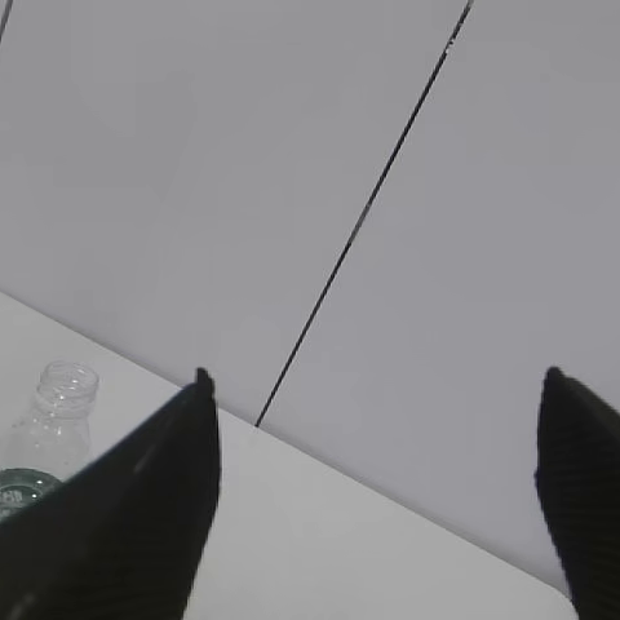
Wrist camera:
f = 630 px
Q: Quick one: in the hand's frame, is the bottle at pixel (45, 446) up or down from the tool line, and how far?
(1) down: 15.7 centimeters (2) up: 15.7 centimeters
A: 1
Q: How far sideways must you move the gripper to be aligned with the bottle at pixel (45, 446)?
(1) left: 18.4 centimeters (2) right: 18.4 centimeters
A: 1
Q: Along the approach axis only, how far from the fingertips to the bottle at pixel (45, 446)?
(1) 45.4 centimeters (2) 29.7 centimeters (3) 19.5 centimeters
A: 3
